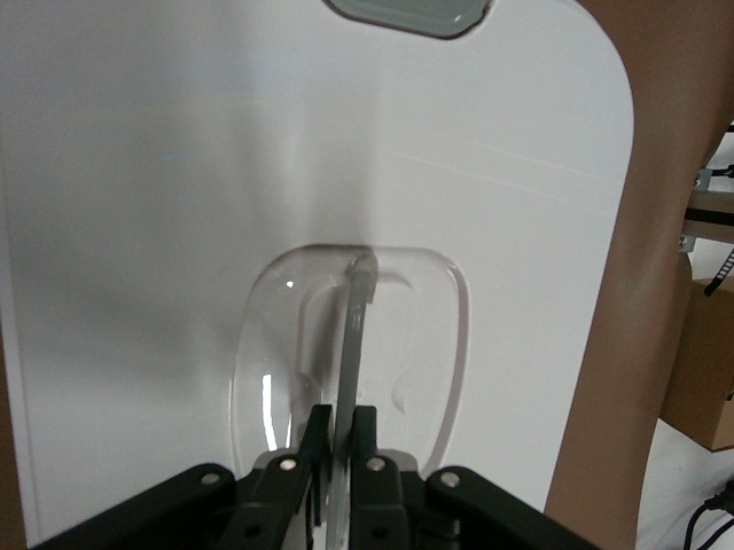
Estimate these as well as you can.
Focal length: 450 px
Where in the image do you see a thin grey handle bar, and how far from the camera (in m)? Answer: (354, 332), 0.166 m
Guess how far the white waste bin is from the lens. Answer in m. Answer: Can't see any white waste bin
